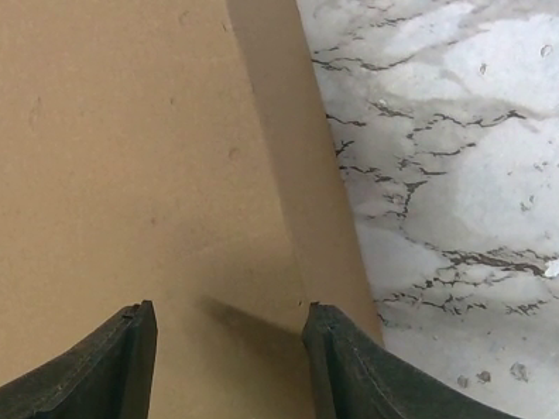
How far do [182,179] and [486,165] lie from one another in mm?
101

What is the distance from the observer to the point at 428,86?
0.20 metres

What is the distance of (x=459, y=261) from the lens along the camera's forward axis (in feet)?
0.64

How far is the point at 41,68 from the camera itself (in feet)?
0.59

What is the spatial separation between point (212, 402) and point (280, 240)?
0.185 feet

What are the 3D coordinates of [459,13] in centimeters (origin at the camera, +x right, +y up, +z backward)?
(5.9, 6.5, -18.9)

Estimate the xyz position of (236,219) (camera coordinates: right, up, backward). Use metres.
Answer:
(-0.012, -0.003, -0.159)

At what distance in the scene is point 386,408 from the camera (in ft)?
0.25

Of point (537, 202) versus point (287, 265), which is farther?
point (537, 202)

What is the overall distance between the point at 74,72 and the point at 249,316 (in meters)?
0.10

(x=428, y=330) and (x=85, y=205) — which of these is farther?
(x=428, y=330)

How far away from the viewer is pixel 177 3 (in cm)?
16.0

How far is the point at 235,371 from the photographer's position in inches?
6.42

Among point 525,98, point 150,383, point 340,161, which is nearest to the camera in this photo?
point 150,383

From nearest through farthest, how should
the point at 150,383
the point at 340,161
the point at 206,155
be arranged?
1. the point at 150,383
2. the point at 206,155
3. the point at 340,161

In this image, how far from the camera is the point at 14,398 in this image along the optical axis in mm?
82

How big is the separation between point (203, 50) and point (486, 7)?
0.312ft

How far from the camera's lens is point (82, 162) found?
6.99 inches

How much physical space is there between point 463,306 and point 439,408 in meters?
0.13

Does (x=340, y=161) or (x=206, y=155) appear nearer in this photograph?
(x=206, y=155)

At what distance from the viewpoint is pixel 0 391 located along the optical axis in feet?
0.28

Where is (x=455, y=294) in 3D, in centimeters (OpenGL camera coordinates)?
(6.2, -3.0, -19.7)

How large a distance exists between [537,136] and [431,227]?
0.04 meters
